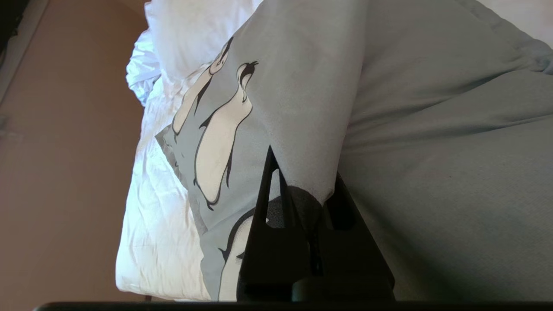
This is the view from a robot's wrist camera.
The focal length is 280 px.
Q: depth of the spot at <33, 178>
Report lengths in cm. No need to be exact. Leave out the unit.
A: 166
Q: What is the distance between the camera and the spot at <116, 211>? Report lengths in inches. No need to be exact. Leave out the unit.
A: 76
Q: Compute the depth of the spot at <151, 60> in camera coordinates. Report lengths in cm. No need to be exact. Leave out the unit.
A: 136
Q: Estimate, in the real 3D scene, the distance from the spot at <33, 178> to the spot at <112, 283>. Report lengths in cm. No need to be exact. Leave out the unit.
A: 80
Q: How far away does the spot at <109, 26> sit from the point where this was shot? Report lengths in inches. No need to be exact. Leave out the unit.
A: 90
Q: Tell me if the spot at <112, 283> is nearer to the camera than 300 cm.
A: yes
